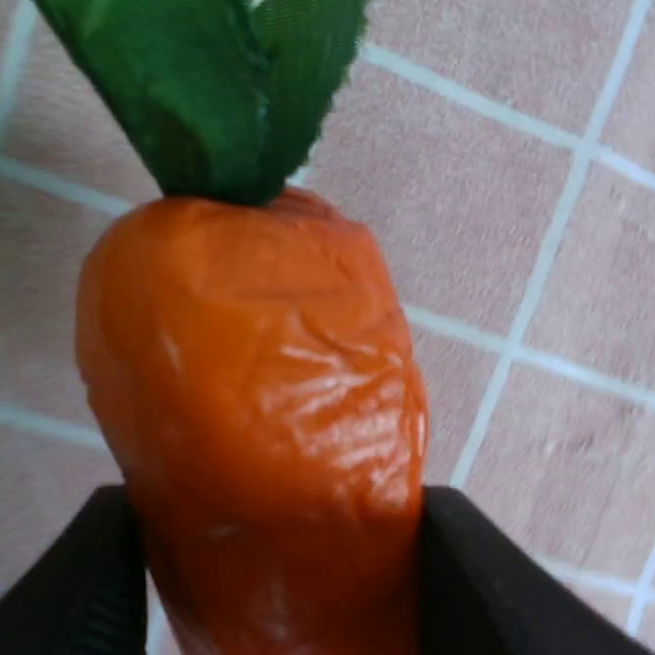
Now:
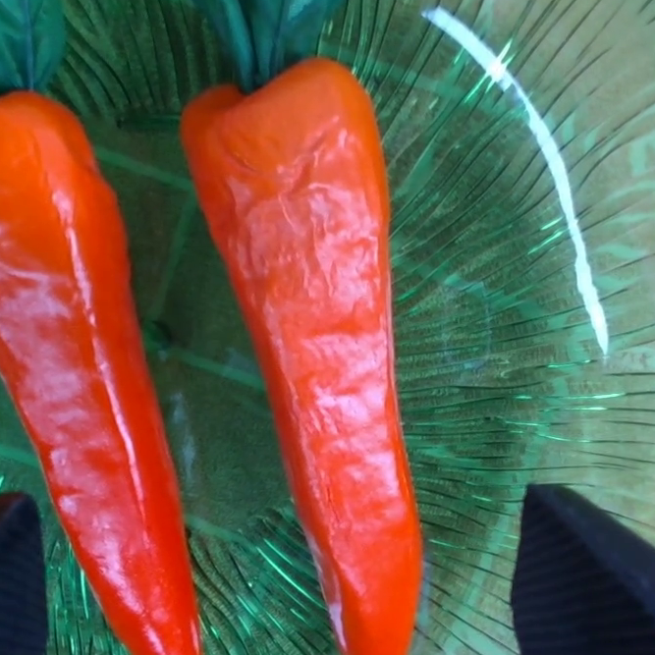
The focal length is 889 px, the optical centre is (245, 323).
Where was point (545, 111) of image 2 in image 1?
out of view
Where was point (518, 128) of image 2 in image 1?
out of view
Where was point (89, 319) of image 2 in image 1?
out of view
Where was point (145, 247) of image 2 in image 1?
out of view
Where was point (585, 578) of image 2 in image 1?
on the gripper
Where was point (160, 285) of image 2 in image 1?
out of view
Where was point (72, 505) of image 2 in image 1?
out of view
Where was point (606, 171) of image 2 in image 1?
out of view
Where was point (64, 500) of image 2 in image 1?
out of view
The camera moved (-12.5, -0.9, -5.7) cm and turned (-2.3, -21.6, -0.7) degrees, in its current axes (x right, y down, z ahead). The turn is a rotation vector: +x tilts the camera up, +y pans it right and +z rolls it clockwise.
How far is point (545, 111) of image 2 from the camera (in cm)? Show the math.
In image 1: out of view, so can't triangulate
Depth by eye ≈ 19.6 cm
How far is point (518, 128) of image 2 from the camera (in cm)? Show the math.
In image 1: out of view, so can't triangulate
Depth by eye ≈ 19.8 cm
